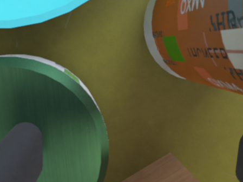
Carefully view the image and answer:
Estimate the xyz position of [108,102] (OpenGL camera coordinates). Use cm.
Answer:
(-0.7, -0.7, -15.5)

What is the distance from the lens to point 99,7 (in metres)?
0.15

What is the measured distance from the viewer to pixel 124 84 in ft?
0.51

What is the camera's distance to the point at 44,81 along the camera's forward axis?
11.3 cm

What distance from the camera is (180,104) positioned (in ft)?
0.54

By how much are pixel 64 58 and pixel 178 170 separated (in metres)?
0.08

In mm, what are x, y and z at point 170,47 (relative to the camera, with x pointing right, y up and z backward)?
(21, 19, -120)

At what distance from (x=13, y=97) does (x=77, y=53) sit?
47 millimetres

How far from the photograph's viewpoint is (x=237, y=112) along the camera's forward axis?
171 millimetres

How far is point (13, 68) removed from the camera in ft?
0.36

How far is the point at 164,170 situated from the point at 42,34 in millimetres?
97

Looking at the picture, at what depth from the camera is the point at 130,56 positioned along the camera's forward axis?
15.4 cm

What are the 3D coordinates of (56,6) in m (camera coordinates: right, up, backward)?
(-0.026, 0.034, -0.112)

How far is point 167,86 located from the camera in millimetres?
160

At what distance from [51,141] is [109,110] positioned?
0.150ft

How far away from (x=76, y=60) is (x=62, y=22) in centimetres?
2.1

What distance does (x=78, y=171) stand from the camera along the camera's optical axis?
121 millimetres
